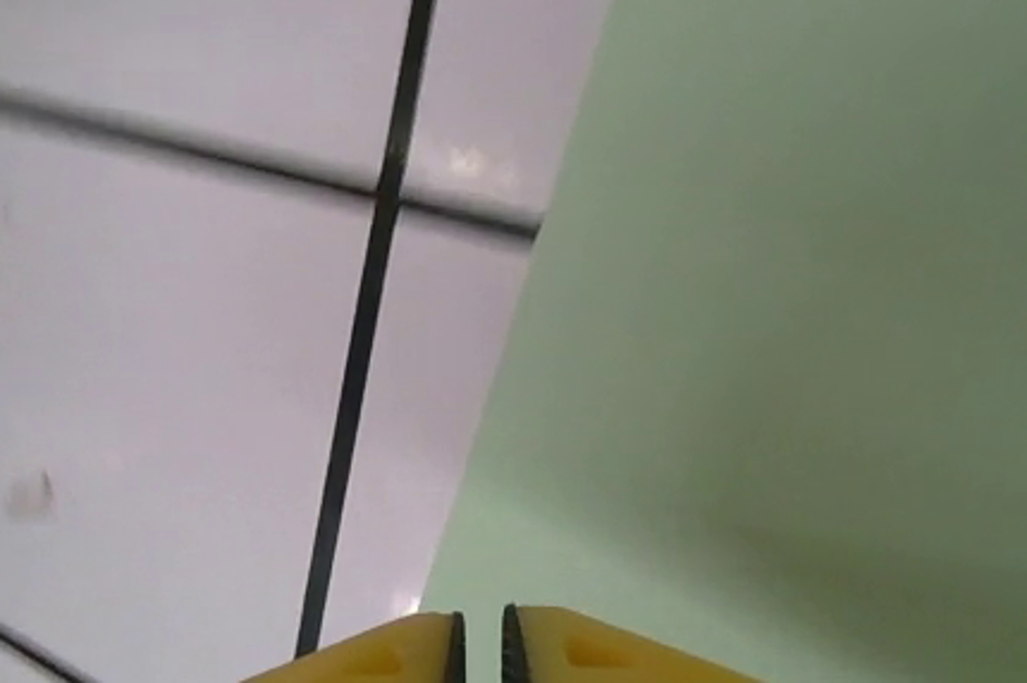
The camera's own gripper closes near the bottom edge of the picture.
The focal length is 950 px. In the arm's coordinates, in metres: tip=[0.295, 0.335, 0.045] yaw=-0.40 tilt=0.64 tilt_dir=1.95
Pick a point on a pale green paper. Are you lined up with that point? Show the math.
Pale green paper: pixel (861, 397)
Going straight down, the gripper lands at: (605, 564)
Error right in the picture: about 0.031 m
Error up in the picture: about 0.023 m
Picture right, in the arm's axes = (cos(yaw), sin(yaw)) = (cos(-0.40), sin(-0.40)) = (0.921, -0.389)
Picture up, in the arm's axes = (-sin(yaw), cos(yaw)) = (0.389, 0.921)
Move = error right * picture right + error up * picture up = 0.031 * (0.921, -0.389) + 0.023 * (0.389, 0.921) = (0.037, 0.009) m
Goal = tip + move = (0.295, 0.335) + (0.037, 0.009) = (0.332, 0.344) m
Length of the move = sqrt(0.037^2 + 0.009^2) = 0.038 m
Lined up (within 0.02 m)? 0.038 >= 0.02, so no
